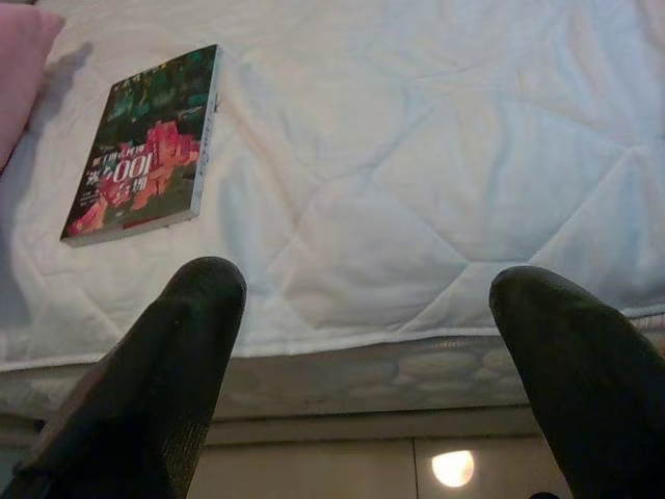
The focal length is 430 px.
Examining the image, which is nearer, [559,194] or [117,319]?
[559,194]

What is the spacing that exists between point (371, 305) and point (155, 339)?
0.245 metres

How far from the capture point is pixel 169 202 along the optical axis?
353 mm

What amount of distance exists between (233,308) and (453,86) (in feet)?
0.899

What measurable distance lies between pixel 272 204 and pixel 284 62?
0.497ft

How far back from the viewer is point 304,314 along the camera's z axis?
1.037ft

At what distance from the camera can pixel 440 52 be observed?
32.8 centimetres

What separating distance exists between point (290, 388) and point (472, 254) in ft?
0.800

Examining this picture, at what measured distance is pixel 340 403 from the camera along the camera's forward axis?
0.482 m

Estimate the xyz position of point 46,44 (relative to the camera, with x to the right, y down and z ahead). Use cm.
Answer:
(-34.7, -25.0, 51.1)

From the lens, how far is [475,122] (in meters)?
0.291

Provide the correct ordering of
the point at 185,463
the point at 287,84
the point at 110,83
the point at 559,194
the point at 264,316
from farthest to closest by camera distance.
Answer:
the point at 110,83 > the point at 287,84 > the point at 264,316 > the point at 559,194 > the point at 185,463

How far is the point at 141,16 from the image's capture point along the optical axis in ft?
1.809

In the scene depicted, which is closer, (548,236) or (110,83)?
(548,236)

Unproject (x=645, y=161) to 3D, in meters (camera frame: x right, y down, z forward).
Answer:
(0.184, -0.053, 0.248)

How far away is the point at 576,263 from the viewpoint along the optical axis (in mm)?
264

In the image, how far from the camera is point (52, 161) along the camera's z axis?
0.452 meters

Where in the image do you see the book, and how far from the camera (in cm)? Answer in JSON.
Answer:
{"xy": [145, 147], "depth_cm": 39.6}
